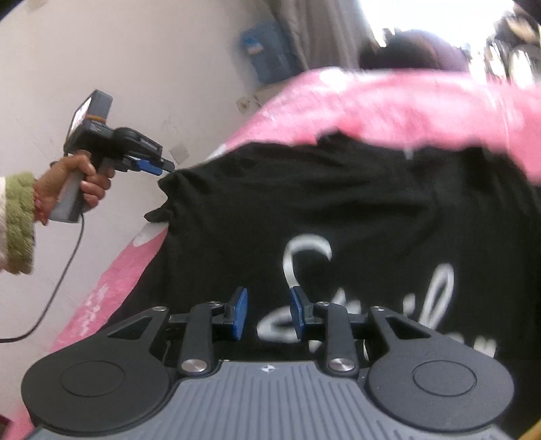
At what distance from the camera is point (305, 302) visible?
0.11 meters

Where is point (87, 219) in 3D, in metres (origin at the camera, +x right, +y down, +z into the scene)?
(-0.744, -0.054, 0.828)

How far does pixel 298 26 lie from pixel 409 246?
1504 millimetres

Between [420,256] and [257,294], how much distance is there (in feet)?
0.39

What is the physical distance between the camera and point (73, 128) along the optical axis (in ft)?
0.84

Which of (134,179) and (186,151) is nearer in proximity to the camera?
(134,179)

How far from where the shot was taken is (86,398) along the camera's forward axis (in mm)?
36

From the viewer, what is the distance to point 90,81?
26.45 inches

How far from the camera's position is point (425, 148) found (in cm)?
23.5

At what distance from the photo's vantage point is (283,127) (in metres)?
0.40

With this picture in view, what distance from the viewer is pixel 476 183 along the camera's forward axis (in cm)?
16.7

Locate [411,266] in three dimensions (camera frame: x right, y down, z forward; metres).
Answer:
(0.095, 0.022, 0.150)

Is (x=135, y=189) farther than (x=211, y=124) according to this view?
No

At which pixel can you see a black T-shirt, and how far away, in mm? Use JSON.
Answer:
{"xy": [338, 202], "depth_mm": 216}

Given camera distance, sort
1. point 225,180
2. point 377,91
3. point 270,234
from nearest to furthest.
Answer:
point 270,234
point 225,180
point 377,91

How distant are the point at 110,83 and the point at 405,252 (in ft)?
3.75

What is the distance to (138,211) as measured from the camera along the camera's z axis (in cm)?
100.3

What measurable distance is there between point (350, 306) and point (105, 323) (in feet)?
0.82
